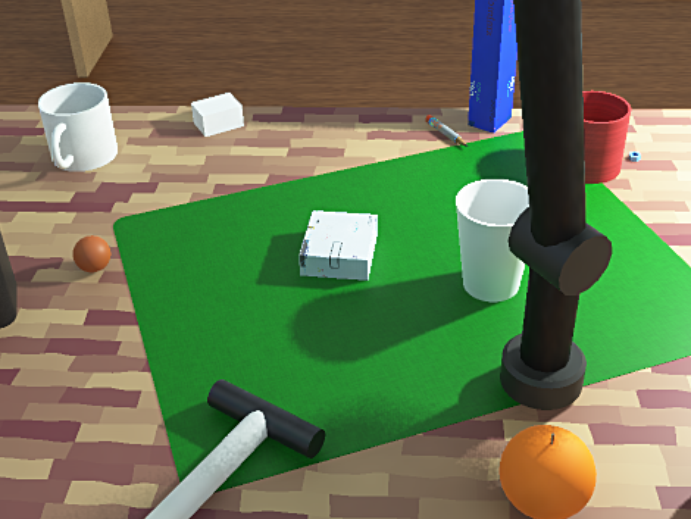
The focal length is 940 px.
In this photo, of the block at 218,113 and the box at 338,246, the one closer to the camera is the box.
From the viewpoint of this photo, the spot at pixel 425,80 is 2729 millimeters away.
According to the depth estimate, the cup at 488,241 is 903 millimeters from the camera.
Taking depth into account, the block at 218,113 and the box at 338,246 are 333 millimeters apart.
